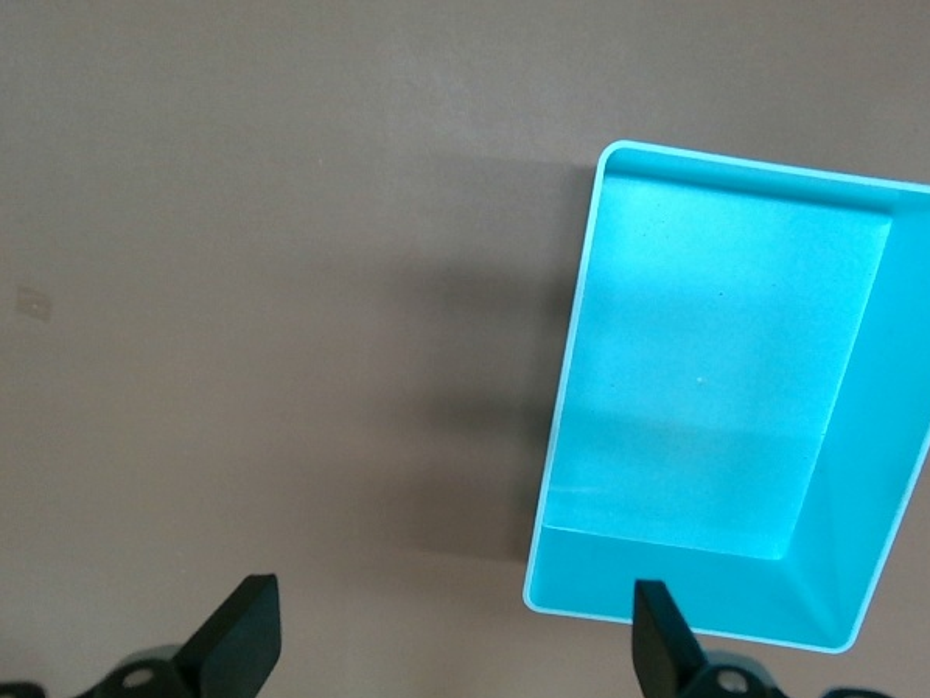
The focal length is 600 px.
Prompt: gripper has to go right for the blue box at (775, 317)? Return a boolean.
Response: True

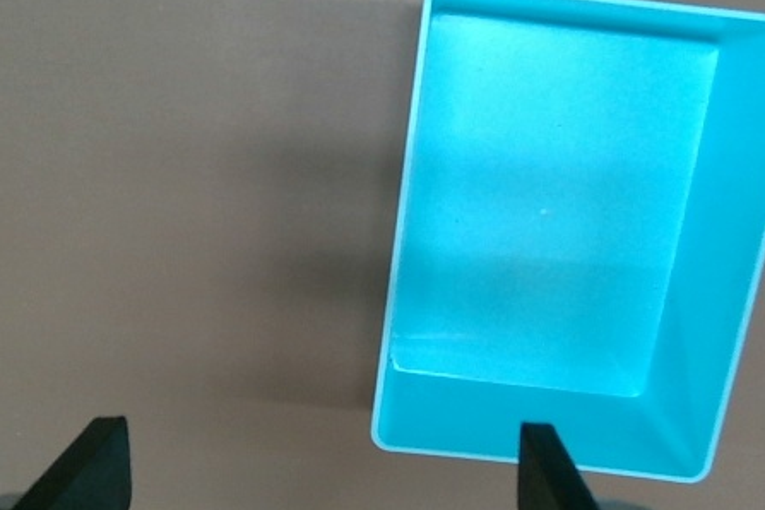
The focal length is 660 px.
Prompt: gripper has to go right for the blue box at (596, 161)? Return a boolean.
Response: True

